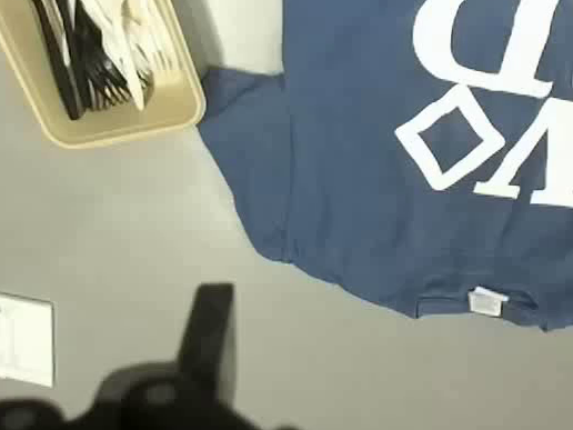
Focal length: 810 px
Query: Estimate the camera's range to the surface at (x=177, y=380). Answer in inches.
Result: 4.7 inches
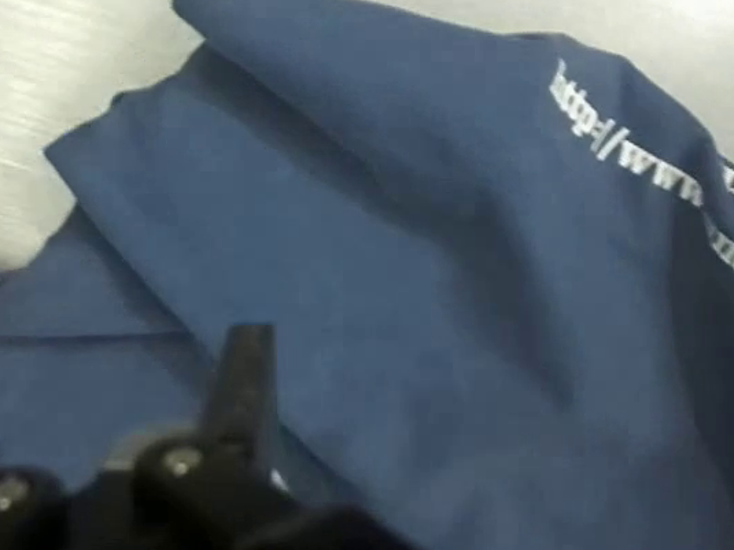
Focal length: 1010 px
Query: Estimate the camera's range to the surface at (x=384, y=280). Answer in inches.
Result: 12.8 inches
